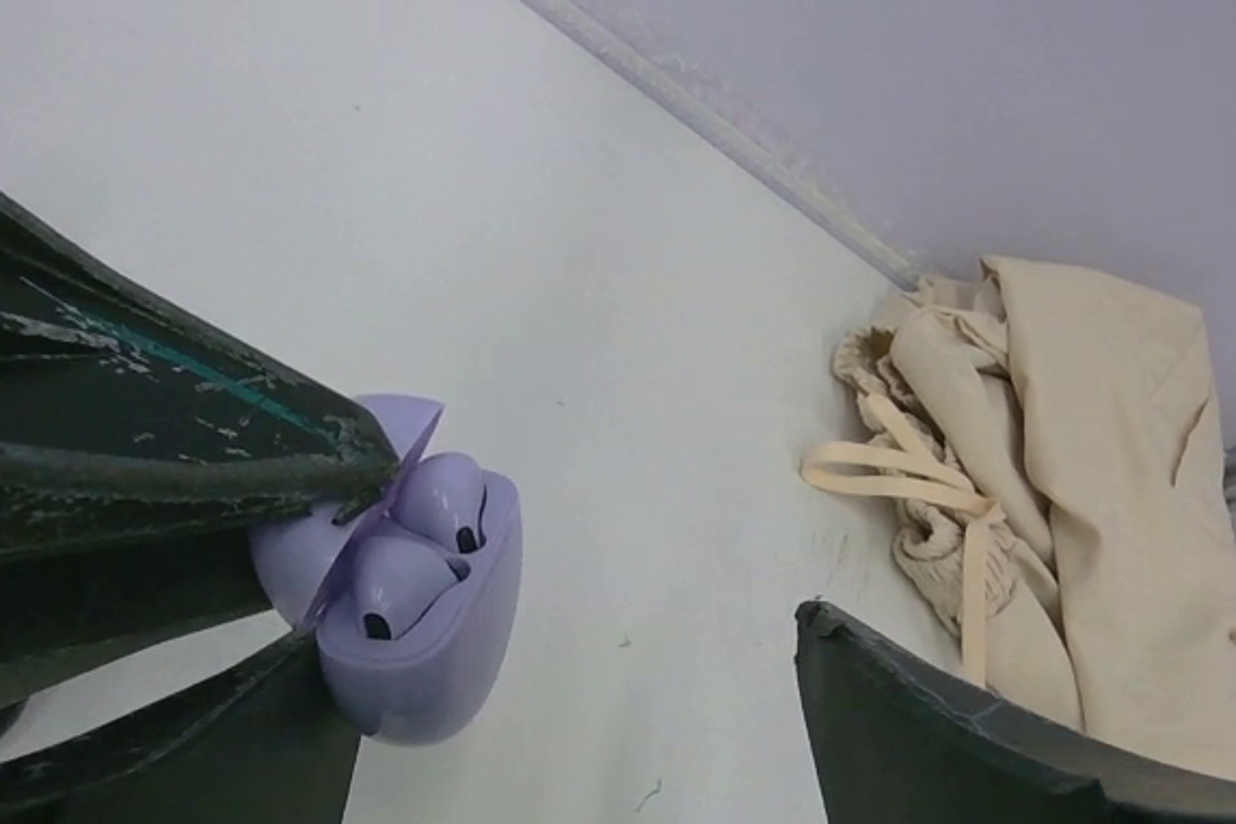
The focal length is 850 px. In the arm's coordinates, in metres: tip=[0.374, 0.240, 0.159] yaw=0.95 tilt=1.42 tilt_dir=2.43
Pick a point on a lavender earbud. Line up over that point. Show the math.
Lavender earbud: pixel (437, 507)
Going straight down, the gripper lands at: (344, 772)
Error right in the image ≈ -0.036 m (as if seen from straight overhead; perspective puts the point's pixel right of the landing spot)
Error up in the image ≈ 0.002 m
Image right, in the arm's axes = (cos(yaw), sin(yaw)) = (cos(0.95), sin(0.95)) = (0.582, 0.813)
Image up, in the arm's axes = (-sin(yaw), cos(yaw)) = (-0.813, 0.582)
Move = error right × image right + error up × image up = -0.036 × (0.582, 0.813) + 0.002 × (-0.813, 0.582) = (-0.023, -0.028) m
Goal = tip + move = (0.374, 0.240) + (-0.023, -0.028) = (0.351, 0.212) m
Length of the move = √((-0.023)² + (-0.028)²) = 0.036 m
Lined up to begin with (within 0.02 m)? 0.036 ≥ 0.02, so no
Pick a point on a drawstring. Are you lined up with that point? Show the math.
Drawstring: pixel (936, 485)
Going straight down, the gripper lands at: (344, 772)
Error right in the image ≈ 0.264 m
Error up in the image ≈ 0.162 m
Image right, in the arm's axes = (cos(yaw), sin(yaw)) = (cos(0.95), sin(0.95)) = (0.582, 0.813)
Image up, in the arm's axes = (-sin(yaw), cos(yaw)) = (-0.813, 0.582)
Move = error right × image right + error up × image up = 0.264 × (0.582, 0.813) + 0.162 × (-0.813, 0.582) = (0.022, 0.309) m
Goal = tip + move = (0.374, 0.240) + (0.022, 0.309) = (0.396, 0.549) m
Length of the move = √(0.022² + 0.309²) = 0.310 m
Lined up (within 0.02 m)? 0.310 ≥ 0.02, so no
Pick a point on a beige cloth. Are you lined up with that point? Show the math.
Beige cloth: pixel (1049, 383)
Going straight down, the gripper lands at: (344, 772)
Error right in the image ≈ 0.330 m
Error up in the image ≈ 0.228 m
Image right, in the arm's axes = (cos(yaw), sin(yaw)) = (cos(0.95), sin(0.95)) = (0.582, 0.813)
Image up, in the arm's axes = (-sin(yaw), cos(yaw)) = (-0.813, 0.582)
Move = error right × image right + error up × image up = 0.330 × (0.582, 0.813) + 0.228 × (-0.813, 0.582) = (0.007, 0.401) m
Goal = tip + move = (0.374, 0.240) + (0.007, 0.401) = (0.381, 0.641) m
Length of the move = √(0.007² + 0.401²) = 0.401 m
Lined up (within 0.02 m)? 0.401 ≥ 0.02, so no
